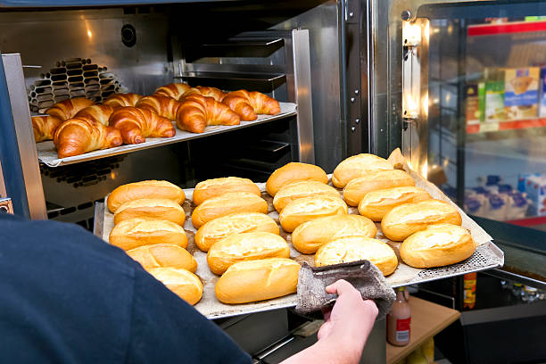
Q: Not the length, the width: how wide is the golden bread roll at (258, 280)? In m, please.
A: 0.058 m
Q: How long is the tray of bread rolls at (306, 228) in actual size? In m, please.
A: 0.616 m
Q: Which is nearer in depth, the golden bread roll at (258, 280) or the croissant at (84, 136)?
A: the golden bread roll
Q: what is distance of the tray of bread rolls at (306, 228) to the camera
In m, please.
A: 1.232 m
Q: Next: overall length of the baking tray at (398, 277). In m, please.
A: 0.611 m
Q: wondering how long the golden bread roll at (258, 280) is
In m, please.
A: 0.125 m
